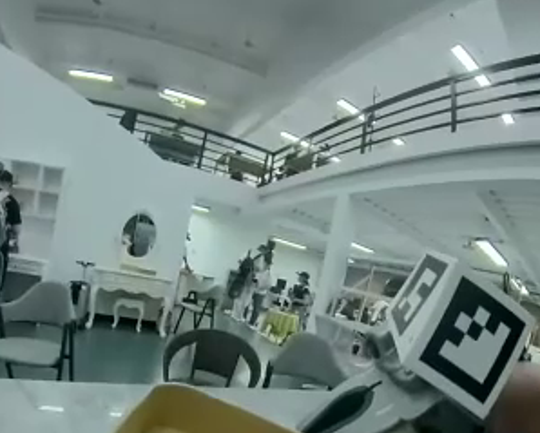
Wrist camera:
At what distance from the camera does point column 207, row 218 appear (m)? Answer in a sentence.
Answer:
From the lens, point column 207, row 218 is about 5.45 m away.
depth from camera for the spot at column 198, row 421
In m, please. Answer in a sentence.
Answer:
The spot at column 198, row 421 sits 0.15 m from the camera.
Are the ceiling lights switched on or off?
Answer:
Switched on
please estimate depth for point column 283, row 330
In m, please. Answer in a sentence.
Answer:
Relative to the camera, point column 283, row 330 sits at a depth of 4.56 m.
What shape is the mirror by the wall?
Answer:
The mirror is oval.
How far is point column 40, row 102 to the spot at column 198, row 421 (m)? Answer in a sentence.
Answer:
The real-world distance between point column 40, row 102 and the spot at column 198, row 421 is approximately 3.97 m.
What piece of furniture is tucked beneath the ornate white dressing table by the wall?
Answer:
A small white stool is under the dressing table.
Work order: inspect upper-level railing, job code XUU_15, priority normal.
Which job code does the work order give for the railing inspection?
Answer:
XUU_15
